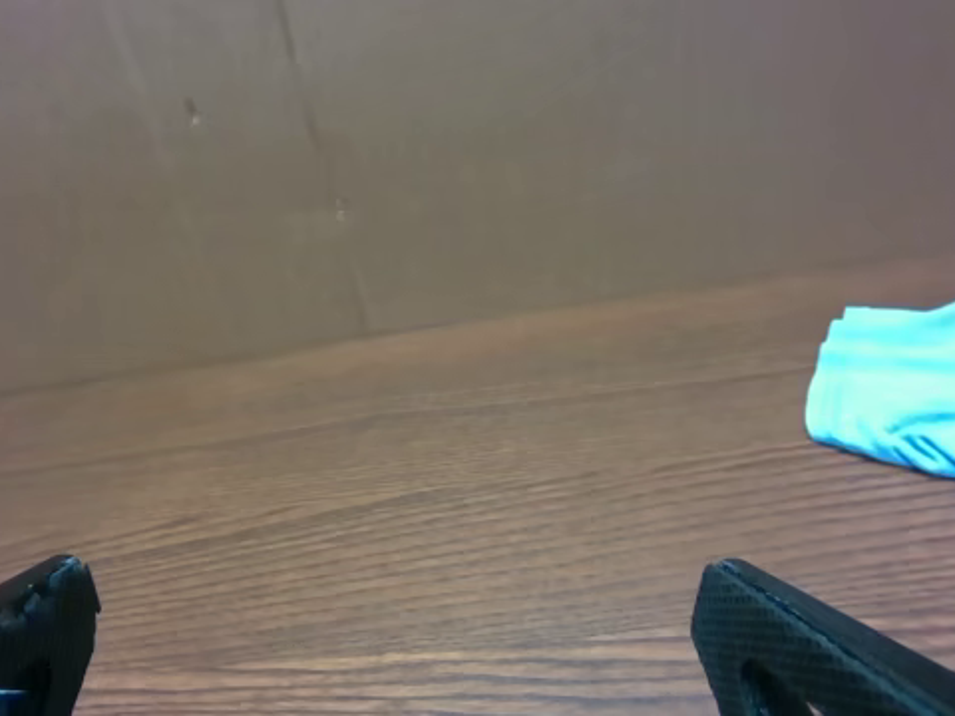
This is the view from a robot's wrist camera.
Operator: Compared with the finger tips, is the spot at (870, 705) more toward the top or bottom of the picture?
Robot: The spot at (870, 705) is nearer the bottom of the picture than the finger tips.
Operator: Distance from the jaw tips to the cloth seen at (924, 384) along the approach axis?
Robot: Roughly 27.5 cm ahead of the tips.
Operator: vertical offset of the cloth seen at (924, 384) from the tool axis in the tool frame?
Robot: Move 10.5 cm down.
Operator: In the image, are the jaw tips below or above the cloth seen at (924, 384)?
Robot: In the image, the jaw tips are below the cloth seen at (924, 384).
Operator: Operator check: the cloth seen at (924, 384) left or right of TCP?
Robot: Right, that's it.
